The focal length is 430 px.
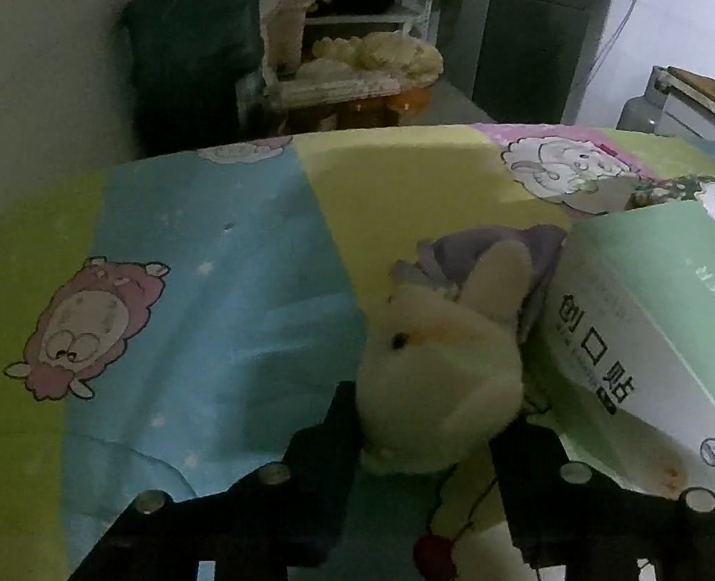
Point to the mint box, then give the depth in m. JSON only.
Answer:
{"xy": [695, 354], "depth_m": 0.072}

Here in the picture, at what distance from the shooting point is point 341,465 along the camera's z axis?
0.087 metres

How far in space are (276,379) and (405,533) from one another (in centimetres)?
6.8

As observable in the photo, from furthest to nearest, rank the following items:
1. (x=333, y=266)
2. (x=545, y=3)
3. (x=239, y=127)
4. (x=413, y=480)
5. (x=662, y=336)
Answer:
(x=545, y=3)
(x=239, y=127)
(x=333, y=266)
(x=413, y=480)
(x=662, y=336)

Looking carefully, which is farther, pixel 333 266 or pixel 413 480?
pixel 333 266

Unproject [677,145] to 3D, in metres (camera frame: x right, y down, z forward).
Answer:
(0.301, -0.142, 0.304)

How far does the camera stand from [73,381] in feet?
0.470

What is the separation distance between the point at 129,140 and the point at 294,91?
1.080ft

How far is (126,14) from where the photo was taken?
542 millimetres

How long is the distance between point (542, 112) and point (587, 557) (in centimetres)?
227.6

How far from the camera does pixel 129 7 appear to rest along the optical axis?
538 millimetres

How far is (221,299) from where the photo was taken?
0.562 ft

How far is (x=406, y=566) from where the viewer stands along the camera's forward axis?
10.1 cm

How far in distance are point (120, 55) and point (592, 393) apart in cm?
80.7

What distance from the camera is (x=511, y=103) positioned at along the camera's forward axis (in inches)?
71.41

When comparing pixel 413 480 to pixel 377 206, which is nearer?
pixel 413 480

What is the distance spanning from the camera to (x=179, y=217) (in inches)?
8.25

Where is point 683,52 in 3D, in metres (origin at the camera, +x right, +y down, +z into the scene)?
(1.332, -1.027, 1.185)

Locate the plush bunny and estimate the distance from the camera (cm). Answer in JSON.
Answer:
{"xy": [442, 388], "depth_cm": 8.9}
